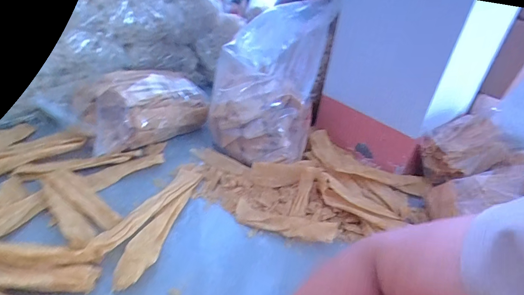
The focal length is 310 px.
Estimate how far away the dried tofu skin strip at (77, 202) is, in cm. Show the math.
Opposite edges: (47, 173), (90, 240)
Physical span ≈ 21.1 cm
Apparent span = √((90 - 47)² + (240 - 173)²) = 80 px
Depth = focal length · physical span / apparent span = 310 · 21.1 / 80 = 81.8 cm
